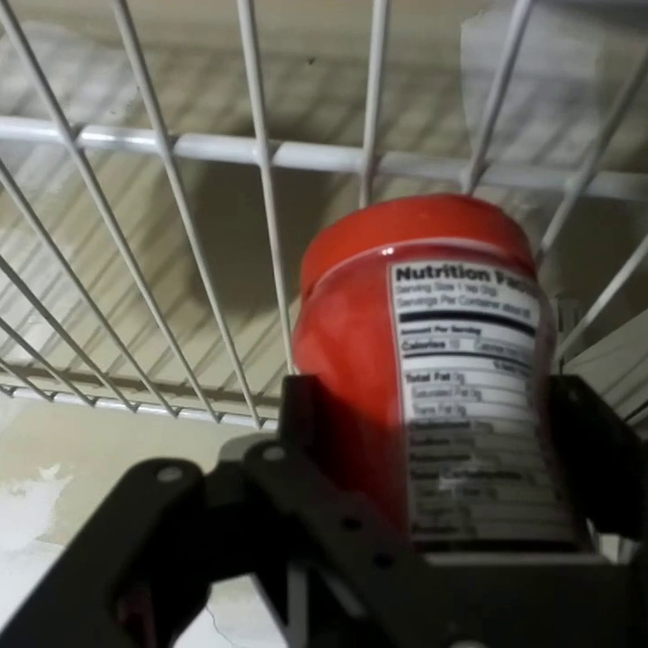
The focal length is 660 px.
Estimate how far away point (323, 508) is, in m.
0.10
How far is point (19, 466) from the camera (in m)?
0.41
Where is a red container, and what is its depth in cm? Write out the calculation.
Position in the image: (423, 334)
Edge pixels: (319, 395), (548, 365)
Size in pixels = √((548 - 319)² + (395 - 365)²) = 231 px
Actual size ≈ 5.3 cm
Distance = focal length · actual size / size in pixels = 660 · 5.3 / 231 = 15.1 cm
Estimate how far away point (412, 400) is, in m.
0.14
